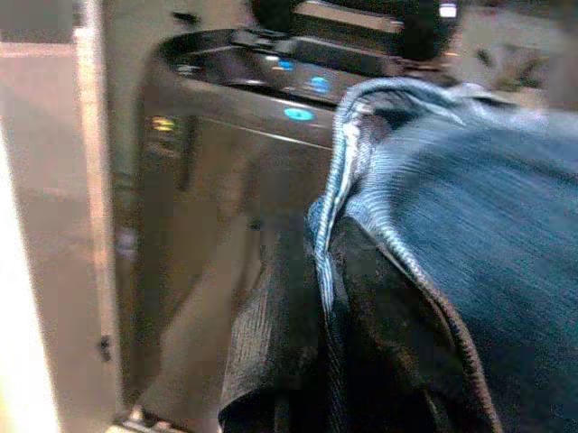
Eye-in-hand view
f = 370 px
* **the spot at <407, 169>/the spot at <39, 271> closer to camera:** spot at <407, 169>
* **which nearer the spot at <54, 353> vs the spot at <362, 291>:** spot at <362, 291>
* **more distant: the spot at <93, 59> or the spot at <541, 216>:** spot at <93, 59>
